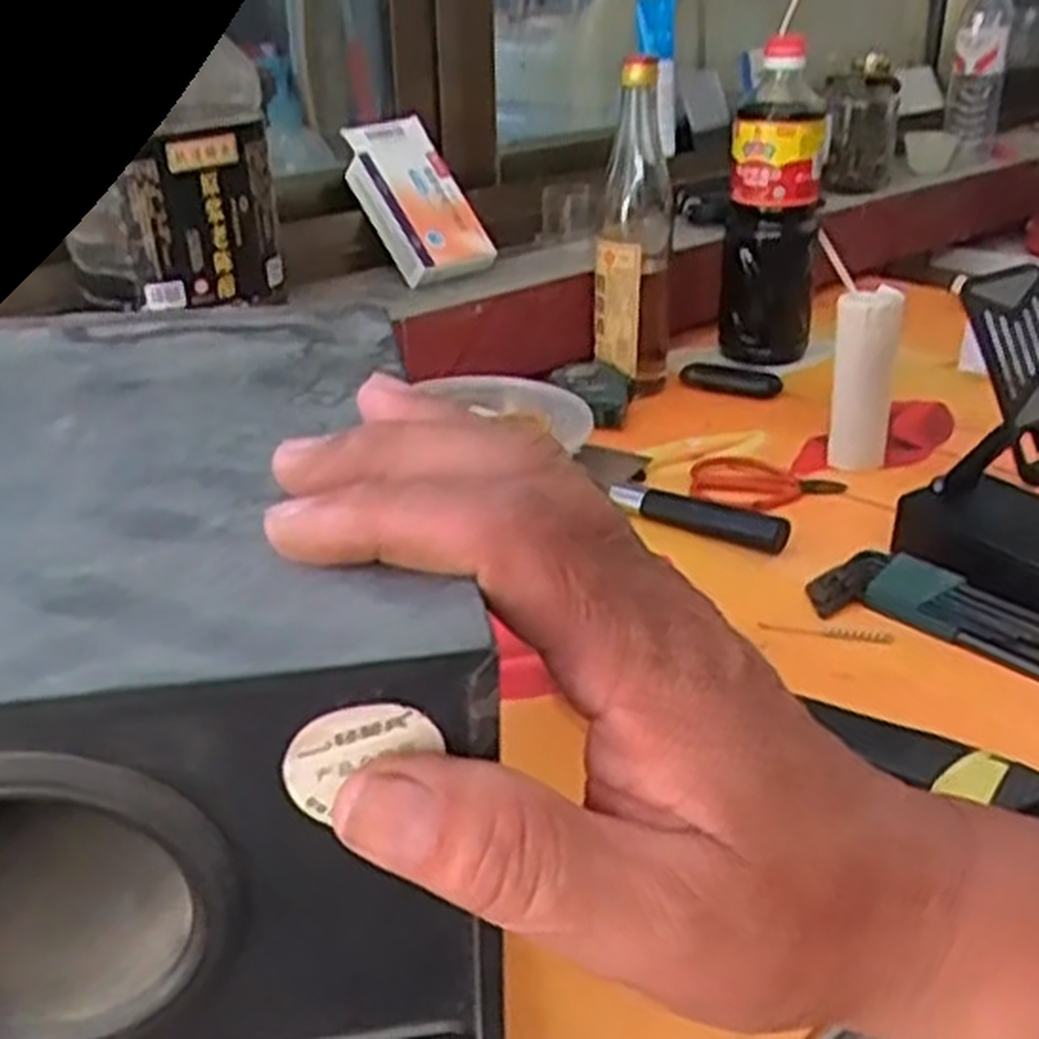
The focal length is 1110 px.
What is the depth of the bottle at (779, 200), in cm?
98.4
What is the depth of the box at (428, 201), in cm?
90.3
